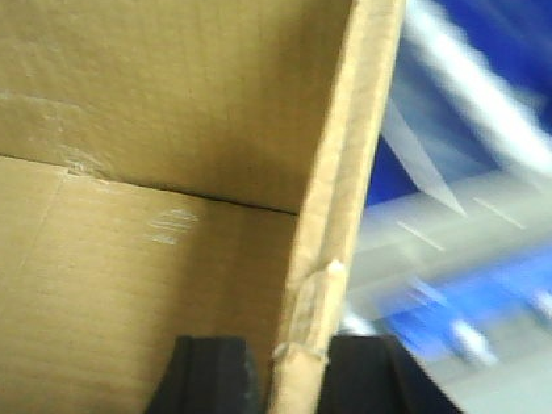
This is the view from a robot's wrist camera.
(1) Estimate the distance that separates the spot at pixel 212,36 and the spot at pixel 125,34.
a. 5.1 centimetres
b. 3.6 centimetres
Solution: b
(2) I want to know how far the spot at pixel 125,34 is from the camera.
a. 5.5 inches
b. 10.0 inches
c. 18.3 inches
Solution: b
